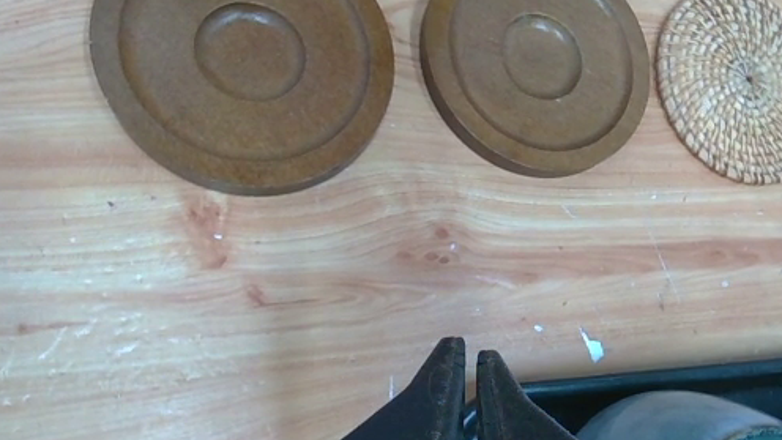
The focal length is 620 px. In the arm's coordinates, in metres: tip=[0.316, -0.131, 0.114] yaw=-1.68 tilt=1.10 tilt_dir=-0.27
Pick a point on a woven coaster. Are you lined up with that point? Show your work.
Woven coaster: pixel (740, 76)
Spot straight below the gripper: (391, 376)
Gap right in the image ≈ 0.171 m
Gap up in the image ≈ 0.159 m
Image right, in the arm's axes = (cos(yaw), sin(yaw)) = (cos(-1.68), sin(-1.68)) = (-0.109, -0.994)
Image up, in the arm's axes = (-sin(yaw), cos(yaw)) = (0.994, -0.109)
Move = gap right × image right + gap up × image up = 0.171 × (-0.109, -0.994) + 0.159 × (0.994, -0.109) = (0.139, -0.187) m
Goal = tip + move = (0.316, -0.131) + (0.139, -0.187) = (0.455, -0.318) m
Distance to move = √(0.139² + (-0.187)²) = 0.233 m
Lined up (within 0.02 m)? 0.233 ≥ 0.02, so no
